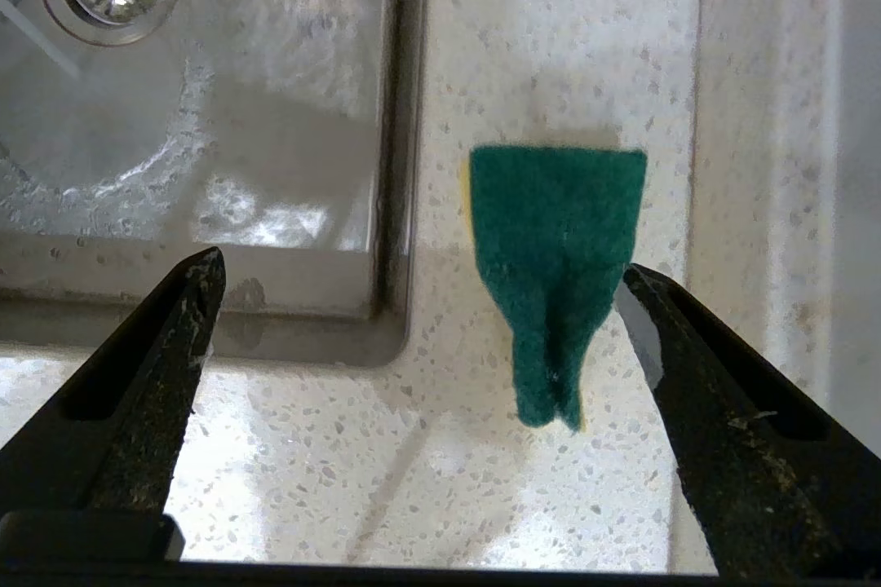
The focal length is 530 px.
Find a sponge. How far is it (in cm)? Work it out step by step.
Location: (554, 196)
Opposite edges: (542, 424), (558, 148)
Apparent size = sqrt((558 - 542)**2 + (424 - 148)**2) = 276 px
Real size ~ 9.4 cm
Distance = focal length * real size / apparent size = 530 * 9.4 / 276 = 18.1 cm
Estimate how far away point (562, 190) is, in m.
0.177
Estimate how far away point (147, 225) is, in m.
0.413
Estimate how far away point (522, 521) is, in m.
0.180
